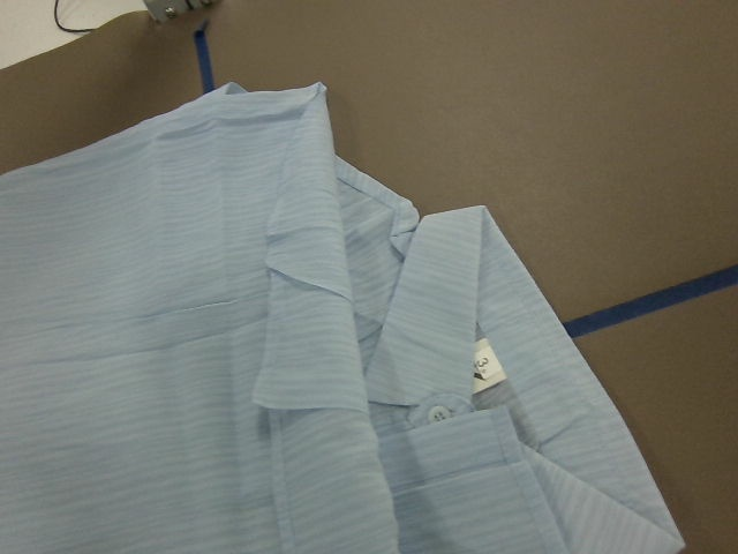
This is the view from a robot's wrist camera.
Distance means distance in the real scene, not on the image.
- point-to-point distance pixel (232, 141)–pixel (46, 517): 26.9 centimeters
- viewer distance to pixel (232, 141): 39.9 centimeters
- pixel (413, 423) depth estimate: 28.6 centimeters
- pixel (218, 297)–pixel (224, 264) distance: 2.3 centimeters
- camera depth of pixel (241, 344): 32.2 centimeters
